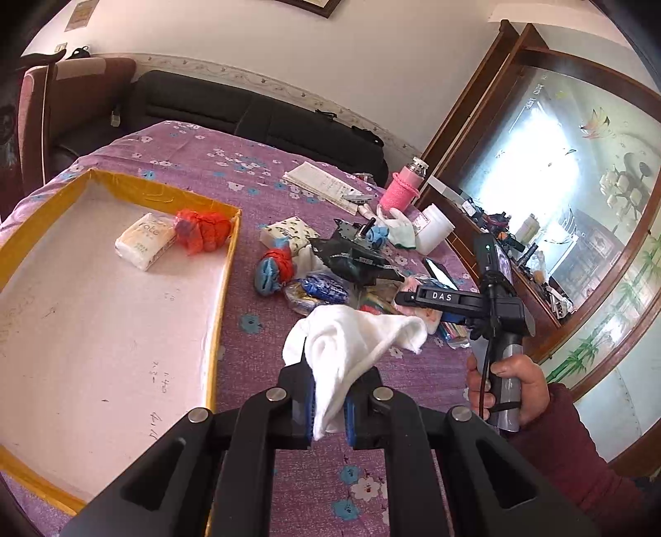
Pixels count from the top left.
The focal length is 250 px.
What's the camera depth reading for the white cloth at (355, 343)? Use centimeters.
9.1
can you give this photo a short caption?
gripper holding a white cloth over a cluttered table
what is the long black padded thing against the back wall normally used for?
sitting on
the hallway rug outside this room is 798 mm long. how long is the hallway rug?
the hallway rug is 798 mm long.
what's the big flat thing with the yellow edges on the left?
it's a shallow white tray or box with yellow tape around its rim.
